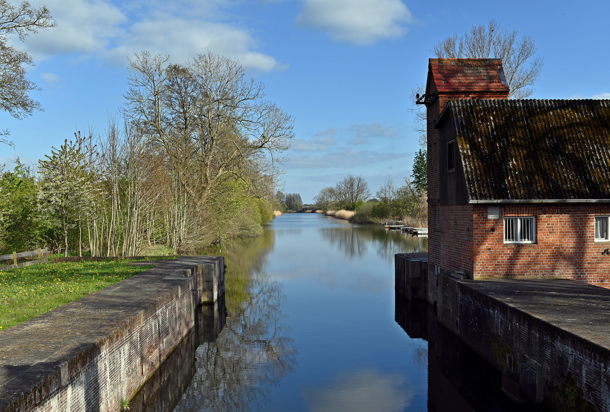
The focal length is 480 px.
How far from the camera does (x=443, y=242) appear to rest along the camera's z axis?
15.0m

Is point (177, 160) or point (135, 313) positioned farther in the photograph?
point (177, 160)

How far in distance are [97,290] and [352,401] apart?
21.5 ft

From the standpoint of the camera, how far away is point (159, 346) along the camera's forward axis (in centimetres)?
1037

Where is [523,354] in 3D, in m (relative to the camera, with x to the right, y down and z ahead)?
(3.75, 2.54, 8.25)

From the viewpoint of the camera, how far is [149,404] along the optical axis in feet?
28.2

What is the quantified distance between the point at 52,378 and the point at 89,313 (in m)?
3.57

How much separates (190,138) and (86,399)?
27.4 m

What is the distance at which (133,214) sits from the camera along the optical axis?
21859mm

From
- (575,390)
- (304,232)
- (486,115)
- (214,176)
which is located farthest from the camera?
(304,232)

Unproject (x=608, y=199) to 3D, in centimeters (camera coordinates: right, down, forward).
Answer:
(774, -17, 1226)

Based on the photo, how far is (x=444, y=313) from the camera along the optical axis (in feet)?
44.3

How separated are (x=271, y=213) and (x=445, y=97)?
5731 cm

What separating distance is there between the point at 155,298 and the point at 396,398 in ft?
17.7

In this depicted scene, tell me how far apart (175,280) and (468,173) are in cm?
837

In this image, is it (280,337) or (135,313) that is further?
(280,337)

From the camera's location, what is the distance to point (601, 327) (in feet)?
23.6

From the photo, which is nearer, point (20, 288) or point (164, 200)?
point (20, 288)

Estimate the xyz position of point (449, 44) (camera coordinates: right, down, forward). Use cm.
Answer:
(903, -1004, 2995)

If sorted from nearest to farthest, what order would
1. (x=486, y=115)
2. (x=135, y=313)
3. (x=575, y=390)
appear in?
1. (x=575, y=390)
2. (x=135, y=313)
3. (x=486, y=115)

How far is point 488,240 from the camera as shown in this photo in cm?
1250

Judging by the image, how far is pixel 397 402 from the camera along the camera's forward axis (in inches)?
364

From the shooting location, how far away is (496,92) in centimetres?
1559
